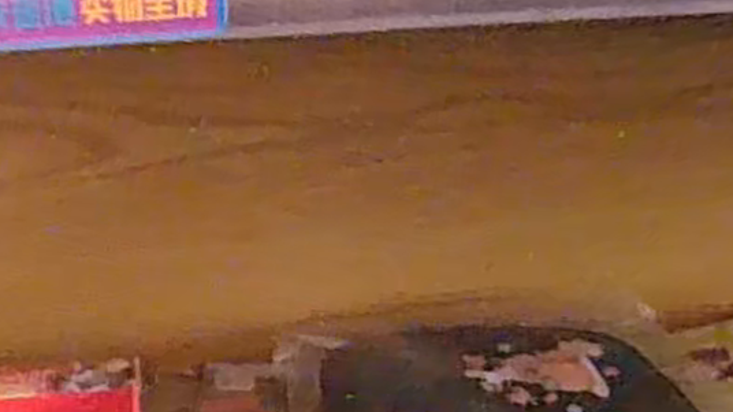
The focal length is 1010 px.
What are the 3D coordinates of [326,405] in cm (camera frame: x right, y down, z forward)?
(-2.8, 13.5, 67.7)

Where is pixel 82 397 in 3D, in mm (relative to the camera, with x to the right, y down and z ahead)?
(-194, 131, 670)

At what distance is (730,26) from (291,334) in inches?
15.26

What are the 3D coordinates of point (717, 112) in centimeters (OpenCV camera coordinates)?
(25.8, -6.8, 79.7)

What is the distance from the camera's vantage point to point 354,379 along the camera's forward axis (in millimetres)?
695

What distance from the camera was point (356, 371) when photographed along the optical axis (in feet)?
2.309

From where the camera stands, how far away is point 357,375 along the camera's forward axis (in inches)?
27.51

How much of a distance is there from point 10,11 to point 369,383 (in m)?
0.393

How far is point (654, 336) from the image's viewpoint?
744 millimetres

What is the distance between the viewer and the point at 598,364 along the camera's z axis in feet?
2.284

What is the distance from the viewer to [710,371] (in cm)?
71.5

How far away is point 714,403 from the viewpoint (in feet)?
2.278

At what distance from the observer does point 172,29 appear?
385mm

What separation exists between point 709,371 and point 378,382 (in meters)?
0.225

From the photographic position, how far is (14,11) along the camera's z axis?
1.241 ft
